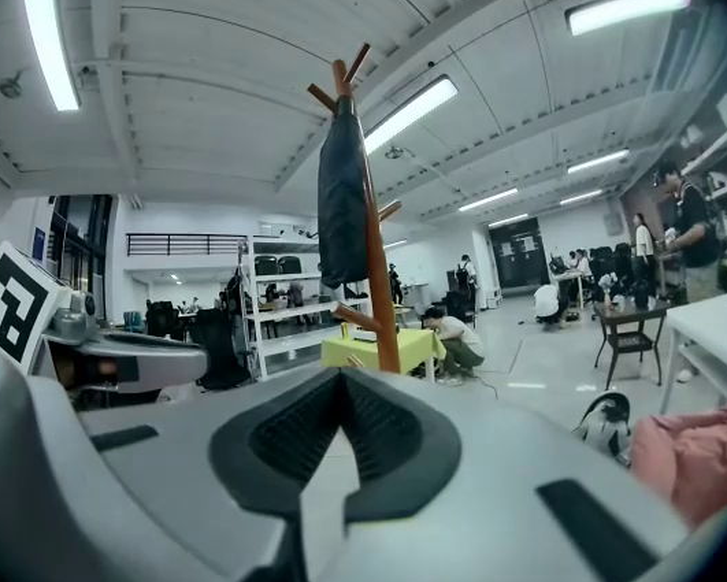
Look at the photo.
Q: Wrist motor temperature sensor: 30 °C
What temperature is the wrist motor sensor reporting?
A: 30 °C
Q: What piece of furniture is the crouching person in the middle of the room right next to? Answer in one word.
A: Table
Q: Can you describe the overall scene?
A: This is a large indoor workspace with a white ceiling, long bright lights and a pale shiny floor. A wooden stand with a dark item hanging on it rises in the middle, just beyond the gripper. Several people are standing, sitting or crouching around the room among tables, chairs and shelves.
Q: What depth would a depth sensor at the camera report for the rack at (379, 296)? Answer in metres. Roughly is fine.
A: 0.3
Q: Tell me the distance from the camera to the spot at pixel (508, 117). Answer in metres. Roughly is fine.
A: 1.6
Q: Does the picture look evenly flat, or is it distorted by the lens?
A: It is distorted by a wide-angle lens, with straight lines bending near the edges.
